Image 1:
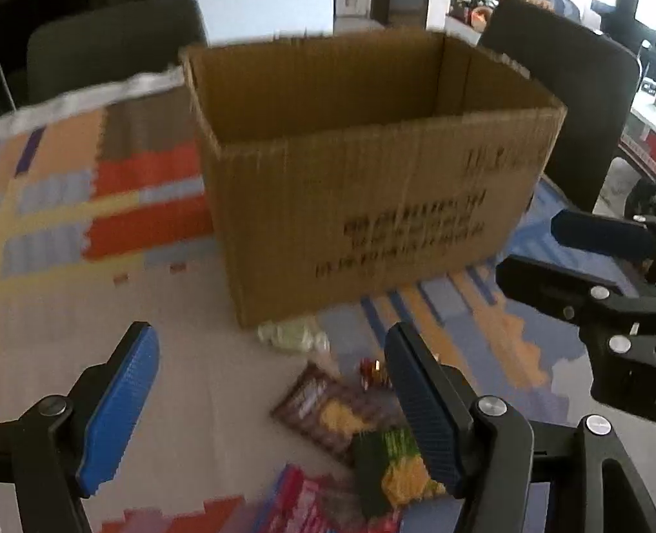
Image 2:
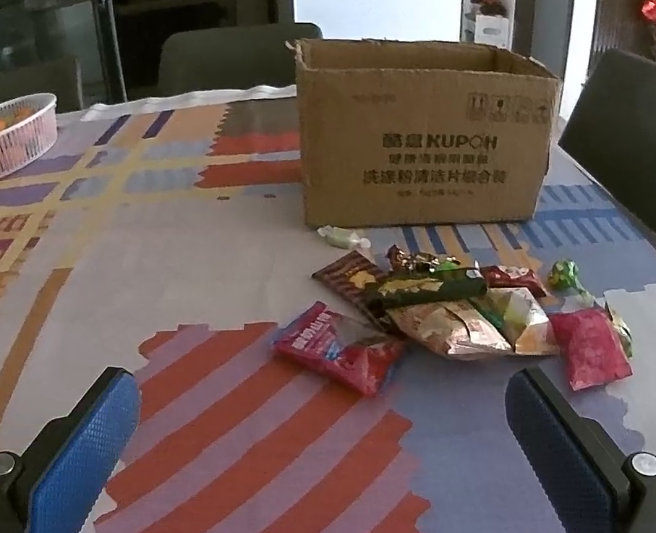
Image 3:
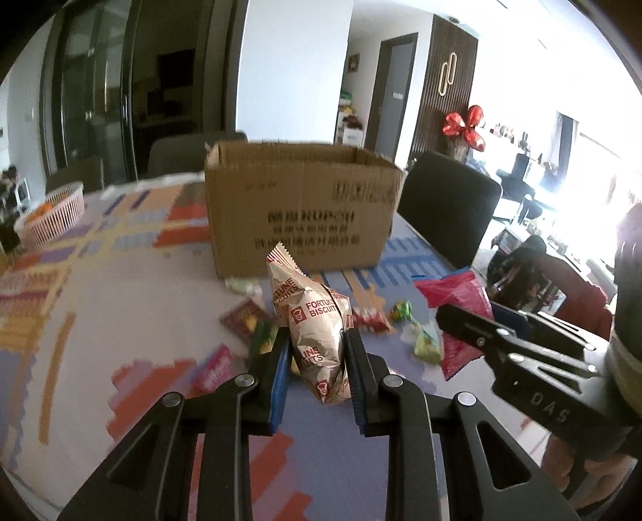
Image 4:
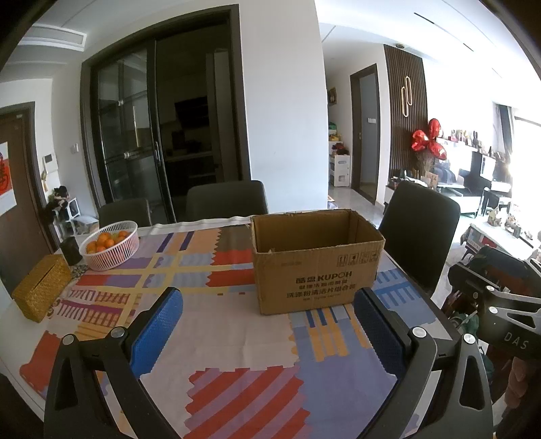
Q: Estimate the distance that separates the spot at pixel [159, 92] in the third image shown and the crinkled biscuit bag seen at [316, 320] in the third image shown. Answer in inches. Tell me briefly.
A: Roughly 153.7 inches in a straight line.
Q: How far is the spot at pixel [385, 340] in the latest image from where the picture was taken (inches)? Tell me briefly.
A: Roughly 2.7 inches.
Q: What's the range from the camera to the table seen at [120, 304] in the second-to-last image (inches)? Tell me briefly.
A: Maybe 9.6 inches.
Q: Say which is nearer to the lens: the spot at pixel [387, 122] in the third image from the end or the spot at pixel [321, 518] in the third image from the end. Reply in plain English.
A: The spot at pixel [321, 518] in the third image from the end, by the look of it.
